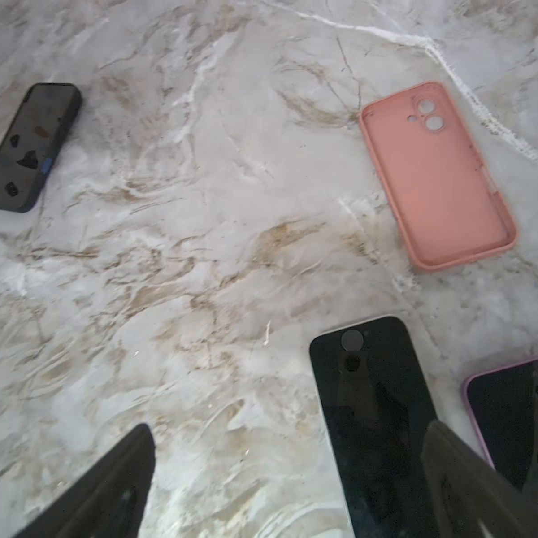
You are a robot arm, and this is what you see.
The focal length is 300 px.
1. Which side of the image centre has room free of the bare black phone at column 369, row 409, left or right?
Left.
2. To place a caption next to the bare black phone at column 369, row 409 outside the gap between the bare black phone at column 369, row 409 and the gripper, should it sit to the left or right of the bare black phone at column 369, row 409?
Right.
